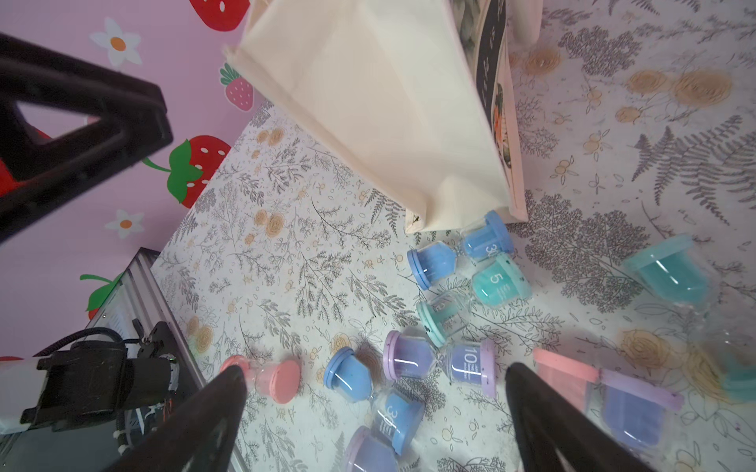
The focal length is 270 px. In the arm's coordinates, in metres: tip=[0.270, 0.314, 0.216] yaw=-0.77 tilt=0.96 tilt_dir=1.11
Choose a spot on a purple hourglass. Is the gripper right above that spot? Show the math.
Purple hourglass: pixel (442, 361)
Going straight down, the gripper lands at: (451, 371)
Offset right in the image ~ -0.010 m
Offset up in the image ~ 0.008 m
Image right, in the arm's axes = (cos(yaw), sin(yaw)) = (cos(-0.77), sin(-0.77)) = (0.718, -0.696)
Image up, in the arm's axes = (-sin(yaw), cos(yaw)) = (0.696, 0.718)
Move = offset right * image right + offset up * image up = -0.010 * (0.718, -0.696) + 0.008 * (0.696, 0.718) = (-0.002, 0.013) m
Goal = tip + move = (0.270, 0.314) + (-0.002, 0.013) = (0.268, 0.327) m
Length of the move = sqrt((-0.002)**2 + 0.013**2) = 0.013 m
Lined up (within 0.02 m)? 0.013 < 0.02, so yes
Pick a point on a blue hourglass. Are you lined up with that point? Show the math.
Blue hourglass: pixel (458, 254)
Going straight down, the gripper lands at: (451, 371)
Offset right in the image ~ 0.017 m
Offset up in the image ~ 0.106 m
Image right, in the arm's axes = (cos(yaw), sin(yaw)) = (cos(-0.77), sin(-0.77)) = (0.718, -0.696)
Image up, in the arm's axes = (-sin(yaw), cos(yaw)) = (0.696, 0.718)
Move = offset right * image right + offset up * image up = 0.017 * (0.718, -0.696) + 0.106 * (0.696, 0.718) = (0.086, 0.064) m
Goal = tip + move = (0.270, 0.314) + (0.086, 0.064) = (0.356, 0.378) m
Length of the move = sqrt(0.086**2 + 0.064**2) = 0.107 m
Lined up (within 0.02 m)? 0.107 >= 0.02, so no
